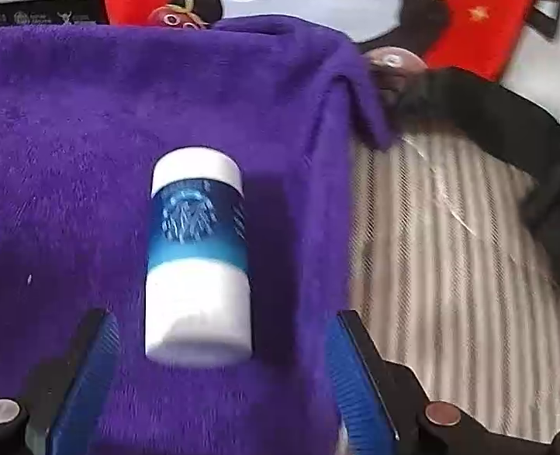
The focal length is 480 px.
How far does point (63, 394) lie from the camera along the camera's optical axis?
0.251 feet

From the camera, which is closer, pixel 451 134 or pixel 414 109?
pixel 414 109

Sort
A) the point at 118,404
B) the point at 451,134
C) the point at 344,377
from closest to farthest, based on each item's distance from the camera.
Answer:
the point at 344,377, the point at 118,404, the point at 451,134

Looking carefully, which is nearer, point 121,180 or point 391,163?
point 121,180

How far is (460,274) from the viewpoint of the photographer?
0.202 metres

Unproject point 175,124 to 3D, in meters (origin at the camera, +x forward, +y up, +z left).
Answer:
(0.230, 0.051, 0.052)

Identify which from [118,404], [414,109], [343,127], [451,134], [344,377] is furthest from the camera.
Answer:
[451,134]

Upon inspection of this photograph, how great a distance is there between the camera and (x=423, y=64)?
23.7cm

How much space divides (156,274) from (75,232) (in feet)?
0.203

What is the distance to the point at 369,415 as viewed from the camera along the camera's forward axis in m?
0.084

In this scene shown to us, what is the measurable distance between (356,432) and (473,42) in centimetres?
20.9

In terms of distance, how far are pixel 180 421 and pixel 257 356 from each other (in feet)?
0.120

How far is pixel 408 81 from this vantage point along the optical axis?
234 millimetres

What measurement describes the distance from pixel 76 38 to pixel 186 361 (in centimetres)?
17.4

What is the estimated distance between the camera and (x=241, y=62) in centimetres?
22.1

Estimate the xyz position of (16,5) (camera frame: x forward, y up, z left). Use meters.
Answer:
(0.230, 0.132, 0.154)

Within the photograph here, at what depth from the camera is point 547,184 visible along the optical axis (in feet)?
0.645

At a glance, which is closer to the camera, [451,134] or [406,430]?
[406,430]

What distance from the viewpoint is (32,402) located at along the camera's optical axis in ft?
0.242

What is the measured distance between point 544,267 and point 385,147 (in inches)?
3.92

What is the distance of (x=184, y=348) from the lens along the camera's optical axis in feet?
0.495

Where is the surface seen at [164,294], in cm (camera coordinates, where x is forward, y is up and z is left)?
(15.1, -2.2, 3.7)

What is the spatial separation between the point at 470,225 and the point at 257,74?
0.126 metres
